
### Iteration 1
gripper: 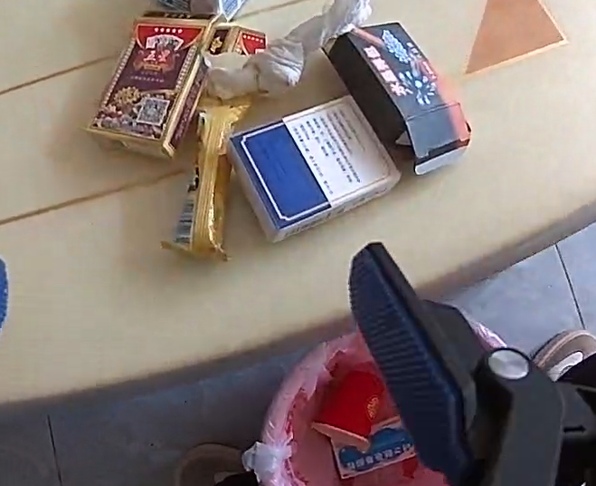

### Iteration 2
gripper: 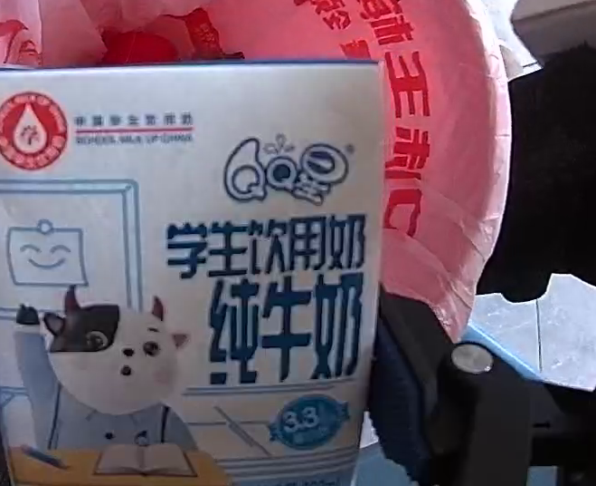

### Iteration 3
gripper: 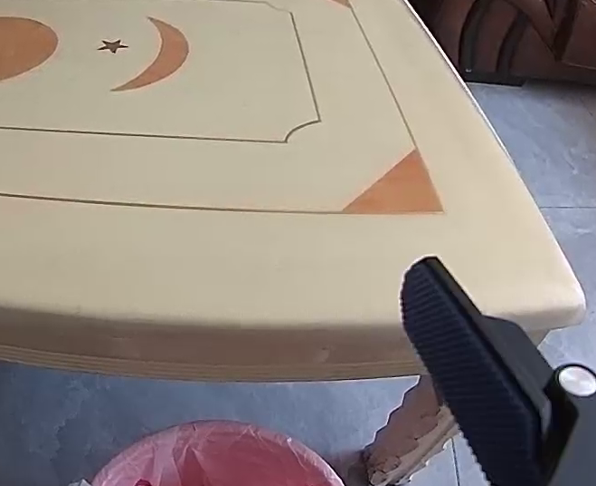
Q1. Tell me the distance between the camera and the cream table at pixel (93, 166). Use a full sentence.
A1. Relative to the camera, the cream table at pixel (93, 166) sits at a depth of 19.1 inches.

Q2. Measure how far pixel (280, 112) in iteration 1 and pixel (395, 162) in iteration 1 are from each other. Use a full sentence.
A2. In the real scene, pixel (280, 112) in iteration 1 and pixel (395, 162) in iteration 1 are separated by 3.2 inches, point to point.

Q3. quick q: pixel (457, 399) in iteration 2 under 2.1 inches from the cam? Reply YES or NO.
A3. NO

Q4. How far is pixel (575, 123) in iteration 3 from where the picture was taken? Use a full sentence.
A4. The range from the camera to pixel (575, 123) in iteration 3 is 61.9 inches.

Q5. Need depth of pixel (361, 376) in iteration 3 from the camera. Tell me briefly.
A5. Pixel (361, 376) in iteration 3 sits 18.2 inches from the camera.

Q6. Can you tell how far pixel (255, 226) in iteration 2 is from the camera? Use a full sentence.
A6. Seen from the camera, pixel (255, 226) in iteration 2 lies at a depth of 3.2 inches.

